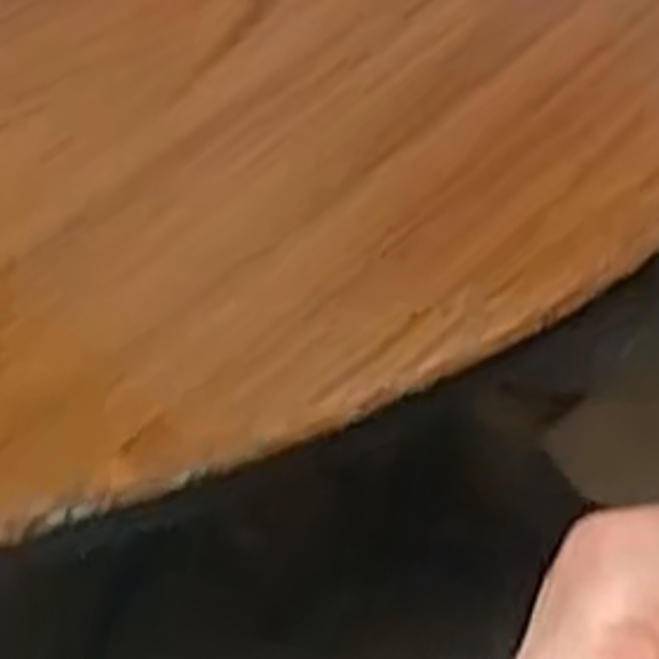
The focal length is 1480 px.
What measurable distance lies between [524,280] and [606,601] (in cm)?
10.6

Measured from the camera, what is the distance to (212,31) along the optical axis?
0.43 meters

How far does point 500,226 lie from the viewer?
1.220 feet

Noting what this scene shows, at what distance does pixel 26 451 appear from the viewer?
1.068 ft

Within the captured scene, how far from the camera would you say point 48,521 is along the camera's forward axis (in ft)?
1.05

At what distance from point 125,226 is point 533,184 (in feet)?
0.34

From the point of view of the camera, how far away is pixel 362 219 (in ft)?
1.24

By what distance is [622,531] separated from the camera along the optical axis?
0.895 ft

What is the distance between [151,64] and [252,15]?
0.03 meters

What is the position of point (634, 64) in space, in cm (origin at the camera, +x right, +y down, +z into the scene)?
(8.3, -7.3, 40.6)

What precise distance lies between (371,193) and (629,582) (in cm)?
14.7

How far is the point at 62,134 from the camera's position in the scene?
40.2cm

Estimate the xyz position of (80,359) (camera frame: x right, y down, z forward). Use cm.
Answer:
(-5.8, 0.7, 34.1)

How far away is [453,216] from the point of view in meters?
0.38

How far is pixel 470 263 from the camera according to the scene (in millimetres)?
360

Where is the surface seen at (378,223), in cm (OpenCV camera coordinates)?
(1.2, -2.7, 37.5)

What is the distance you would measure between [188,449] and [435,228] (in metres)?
0.09
